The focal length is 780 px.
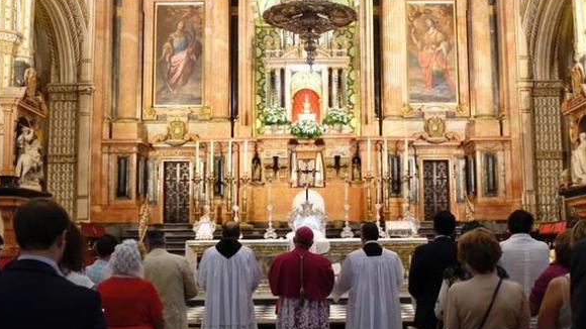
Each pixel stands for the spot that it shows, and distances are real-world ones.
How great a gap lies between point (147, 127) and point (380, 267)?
1433cm

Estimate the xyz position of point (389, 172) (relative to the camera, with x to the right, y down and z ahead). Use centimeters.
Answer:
(250, 20, 2012)

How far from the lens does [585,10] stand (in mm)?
15624

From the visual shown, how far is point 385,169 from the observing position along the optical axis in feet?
63.8

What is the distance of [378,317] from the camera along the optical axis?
24.2ft

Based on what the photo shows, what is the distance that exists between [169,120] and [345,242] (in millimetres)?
8515

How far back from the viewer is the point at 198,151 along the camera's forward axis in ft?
64.9

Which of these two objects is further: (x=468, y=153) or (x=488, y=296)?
(x=468, y=153)

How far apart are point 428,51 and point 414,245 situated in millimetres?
8328

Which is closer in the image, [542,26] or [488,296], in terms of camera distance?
[488,296]

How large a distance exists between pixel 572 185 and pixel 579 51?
2768 millimetres

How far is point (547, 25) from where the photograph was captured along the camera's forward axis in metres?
18.9

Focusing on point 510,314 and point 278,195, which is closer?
point 510,314

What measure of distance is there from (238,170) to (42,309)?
17.5 m

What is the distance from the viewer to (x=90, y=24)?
20092mm

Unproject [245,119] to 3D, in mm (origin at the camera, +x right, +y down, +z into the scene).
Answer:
(-1263, -1183, 20562)

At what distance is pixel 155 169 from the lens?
20.6 metres

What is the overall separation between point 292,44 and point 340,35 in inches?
54.6

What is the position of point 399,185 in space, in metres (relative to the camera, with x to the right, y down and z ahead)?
(2.76, 0.54, 20.12)

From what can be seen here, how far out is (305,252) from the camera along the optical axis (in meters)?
7.27

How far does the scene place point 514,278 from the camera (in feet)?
19.9
